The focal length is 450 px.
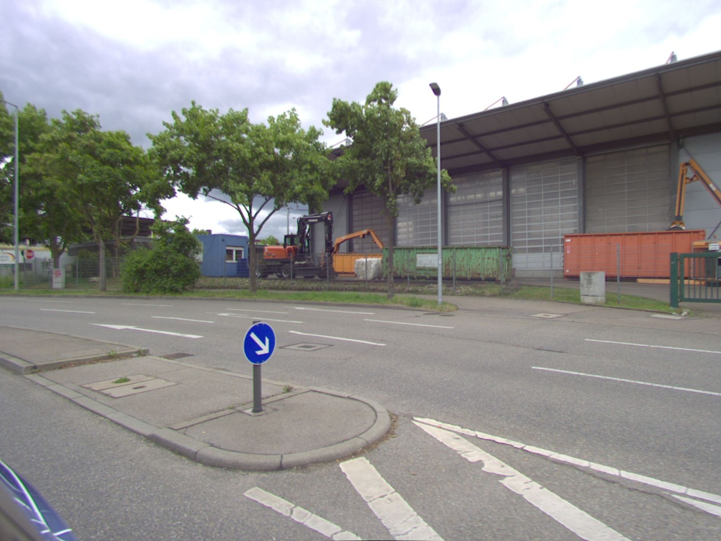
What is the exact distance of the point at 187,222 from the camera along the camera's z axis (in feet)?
86.3

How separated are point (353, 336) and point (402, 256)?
1416 centimetres

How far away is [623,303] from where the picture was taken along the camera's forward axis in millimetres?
15418

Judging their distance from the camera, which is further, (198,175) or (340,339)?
(198,175)

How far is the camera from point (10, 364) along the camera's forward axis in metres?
7.07

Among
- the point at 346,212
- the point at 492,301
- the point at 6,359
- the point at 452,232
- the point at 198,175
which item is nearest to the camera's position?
the point at 6,359

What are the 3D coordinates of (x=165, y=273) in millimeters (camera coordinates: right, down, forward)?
(-10769, 186, 25417)

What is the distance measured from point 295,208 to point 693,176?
20.3 meters

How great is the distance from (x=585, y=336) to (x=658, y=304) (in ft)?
21.6

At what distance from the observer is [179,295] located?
962 inches

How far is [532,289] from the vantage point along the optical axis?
65.8 feet

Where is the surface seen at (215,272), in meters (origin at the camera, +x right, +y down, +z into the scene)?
(-10.10, 0.14, 32.00)

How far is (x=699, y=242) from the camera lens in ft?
69.0

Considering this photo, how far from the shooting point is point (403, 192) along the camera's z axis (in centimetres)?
1873

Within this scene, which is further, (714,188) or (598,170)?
(598,170)

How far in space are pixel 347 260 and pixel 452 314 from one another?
22184 mm

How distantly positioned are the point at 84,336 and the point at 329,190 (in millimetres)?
15015

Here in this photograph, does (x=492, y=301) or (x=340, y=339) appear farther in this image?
(x=492, y=301)

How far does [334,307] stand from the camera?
18.8 meters

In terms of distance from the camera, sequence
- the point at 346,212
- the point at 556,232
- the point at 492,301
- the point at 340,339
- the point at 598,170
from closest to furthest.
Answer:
the point at 340,339
the point at 492,301
the point at 598,170
the point at 556,232
the point at 346,212

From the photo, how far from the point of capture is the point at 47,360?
7.21 meters

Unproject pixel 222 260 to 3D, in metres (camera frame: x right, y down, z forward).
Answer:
(-8.65, -0.61, 28.82)

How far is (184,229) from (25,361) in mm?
19840
